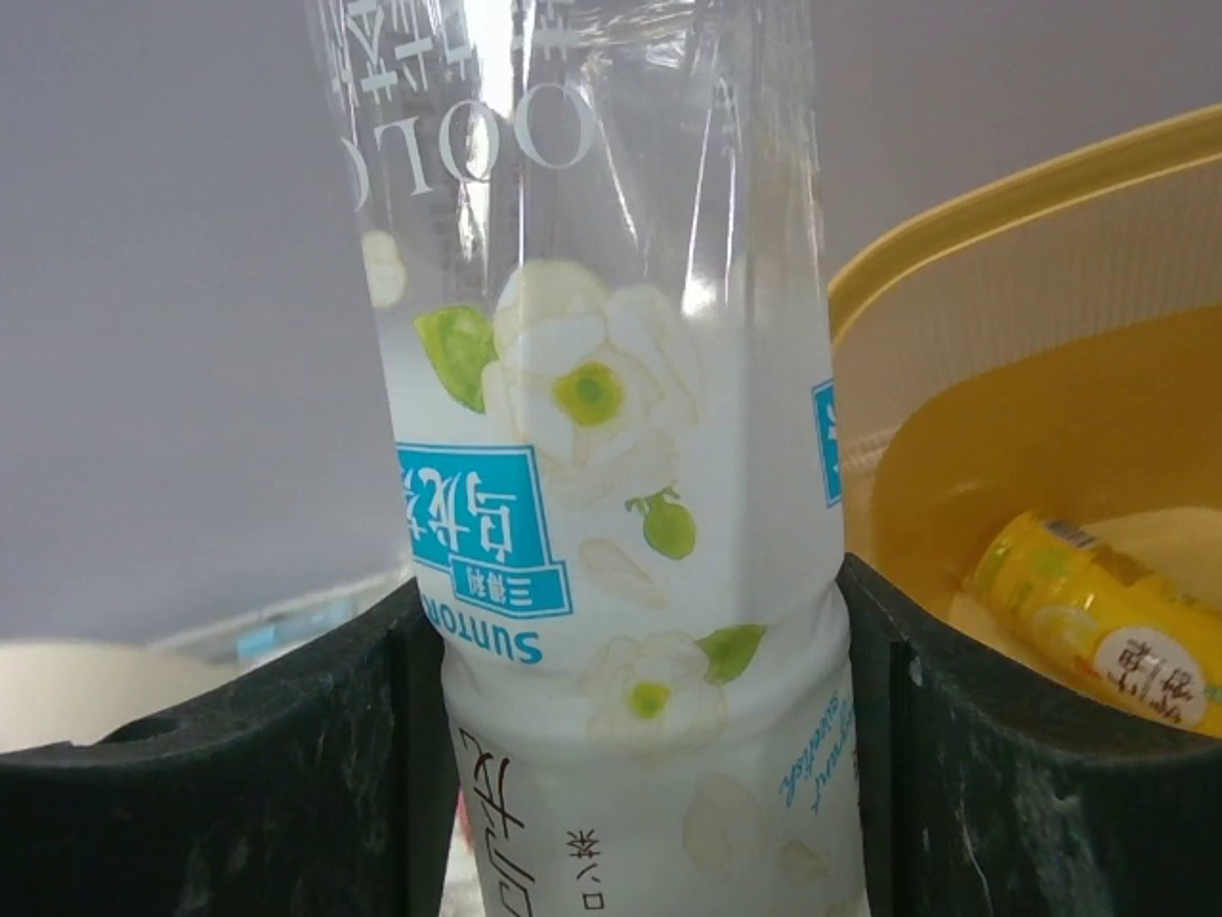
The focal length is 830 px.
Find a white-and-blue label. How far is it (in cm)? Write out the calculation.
Pixel: (474, 505)
Edge pixels: (471, 448), (497, 612)
Size in the image = √((497 - 471)² + (612 - 448)²) = 166 px
Real size ≈ 1.9 cm
Depth = focal length · real size / size in the image = 830 · 1.9 / 166 = 9.5 cm
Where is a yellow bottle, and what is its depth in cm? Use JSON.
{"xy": [1159, 658], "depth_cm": 38.5}
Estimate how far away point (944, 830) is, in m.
0.082
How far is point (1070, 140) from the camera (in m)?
0.395
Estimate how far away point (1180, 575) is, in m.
0.484
